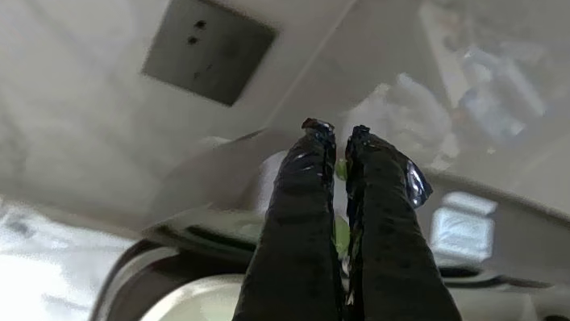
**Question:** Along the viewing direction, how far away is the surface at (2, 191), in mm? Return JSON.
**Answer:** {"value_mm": 574}

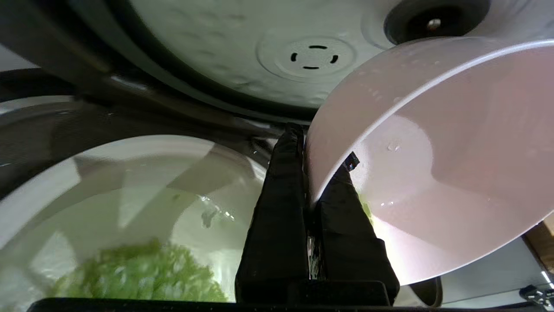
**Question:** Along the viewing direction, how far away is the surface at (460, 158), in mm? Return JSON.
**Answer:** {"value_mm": 164}

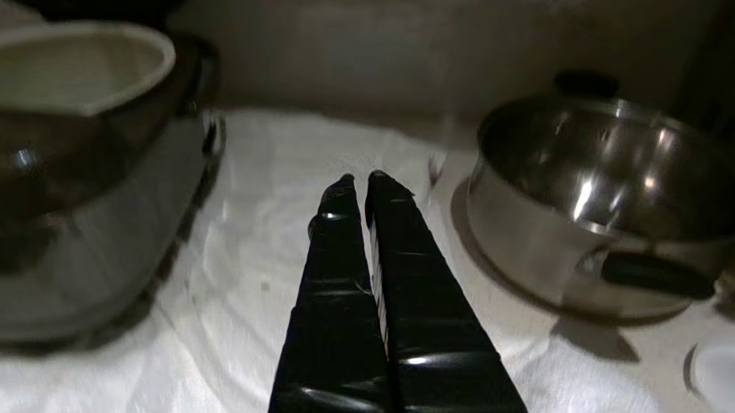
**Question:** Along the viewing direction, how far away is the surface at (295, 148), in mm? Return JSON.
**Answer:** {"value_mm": 658}

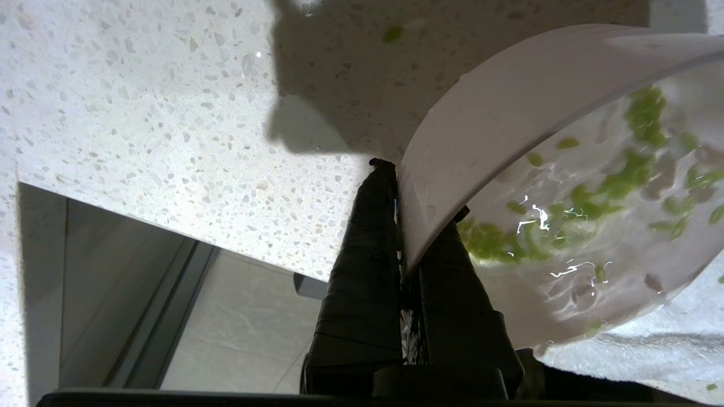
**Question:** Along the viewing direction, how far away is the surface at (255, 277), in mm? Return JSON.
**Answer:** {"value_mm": 1470}

